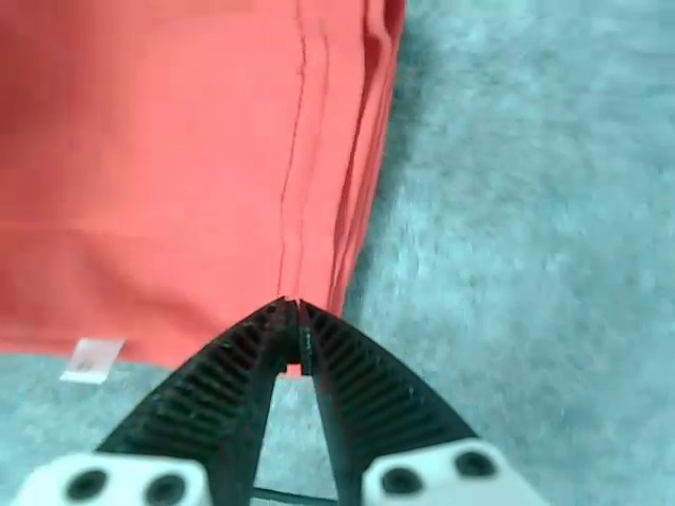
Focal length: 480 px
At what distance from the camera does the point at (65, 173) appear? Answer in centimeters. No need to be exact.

The point at (65, 173) sits about 17 cm away.

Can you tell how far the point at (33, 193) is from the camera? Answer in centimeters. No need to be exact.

About 17 cm from the camera.

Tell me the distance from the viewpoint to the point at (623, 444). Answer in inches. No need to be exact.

Roughly 8 in.

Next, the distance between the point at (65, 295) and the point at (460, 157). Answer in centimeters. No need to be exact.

Roughly 15 cm in a straight line.

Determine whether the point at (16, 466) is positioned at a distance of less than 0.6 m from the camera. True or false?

True

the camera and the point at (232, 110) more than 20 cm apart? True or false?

False

